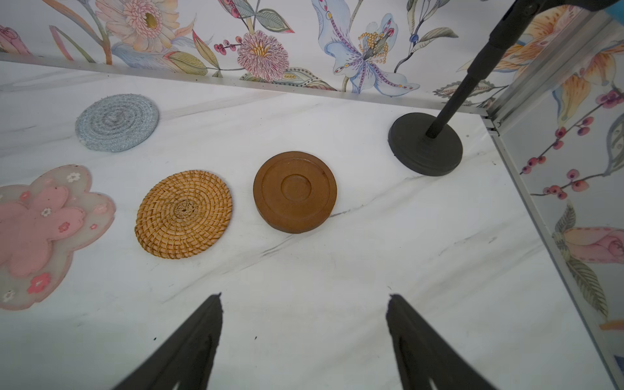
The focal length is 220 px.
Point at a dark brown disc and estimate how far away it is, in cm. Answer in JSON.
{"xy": [295, 191], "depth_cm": 28.7}
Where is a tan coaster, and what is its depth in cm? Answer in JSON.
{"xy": [185, 210], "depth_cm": 26.2}
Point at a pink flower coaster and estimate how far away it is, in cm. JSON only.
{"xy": [55, 217], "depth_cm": 24.5}
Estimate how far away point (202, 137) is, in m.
0.32
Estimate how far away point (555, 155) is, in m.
0.35
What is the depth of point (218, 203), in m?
0.27
